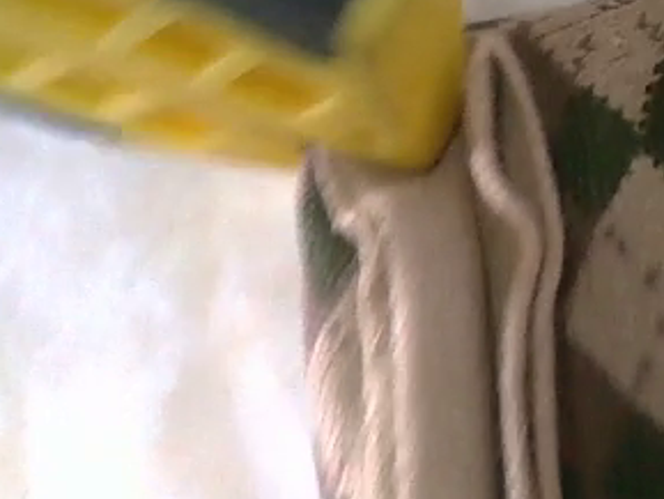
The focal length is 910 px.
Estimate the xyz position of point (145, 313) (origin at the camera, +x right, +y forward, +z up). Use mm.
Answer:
(-29, 144, -10)

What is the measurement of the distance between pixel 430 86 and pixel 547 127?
20 mm

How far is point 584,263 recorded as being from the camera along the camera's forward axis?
111 millimetres

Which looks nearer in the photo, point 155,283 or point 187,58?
point 187,58

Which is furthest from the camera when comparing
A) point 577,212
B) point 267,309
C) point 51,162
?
point 51,162

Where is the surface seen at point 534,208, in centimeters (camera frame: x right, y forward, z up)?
(2.5, 10.9, 0.5)

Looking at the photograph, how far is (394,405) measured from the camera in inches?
4.08

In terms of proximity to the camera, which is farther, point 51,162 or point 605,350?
point 51,162

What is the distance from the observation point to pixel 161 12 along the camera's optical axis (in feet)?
0.259

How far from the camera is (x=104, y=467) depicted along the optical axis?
0.142 metres

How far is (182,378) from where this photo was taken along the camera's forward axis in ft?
0.457

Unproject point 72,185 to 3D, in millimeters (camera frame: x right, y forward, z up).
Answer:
(-44, 155, 11)

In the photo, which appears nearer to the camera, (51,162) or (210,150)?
(210,150)

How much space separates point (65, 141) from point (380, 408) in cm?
8.2

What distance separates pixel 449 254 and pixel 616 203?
0.022 metres

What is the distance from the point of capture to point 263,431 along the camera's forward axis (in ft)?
0.435

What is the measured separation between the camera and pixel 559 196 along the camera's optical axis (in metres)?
0.113

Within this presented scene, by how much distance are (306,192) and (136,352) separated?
1.75 inches

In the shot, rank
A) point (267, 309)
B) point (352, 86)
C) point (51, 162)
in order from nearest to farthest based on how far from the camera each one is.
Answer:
point (352, 86) → point (267, 309) → point (51, 162)

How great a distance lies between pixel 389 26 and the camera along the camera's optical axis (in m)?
0.089

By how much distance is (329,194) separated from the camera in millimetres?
114

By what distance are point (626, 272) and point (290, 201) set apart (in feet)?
0.172

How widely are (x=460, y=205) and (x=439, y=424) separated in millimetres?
27
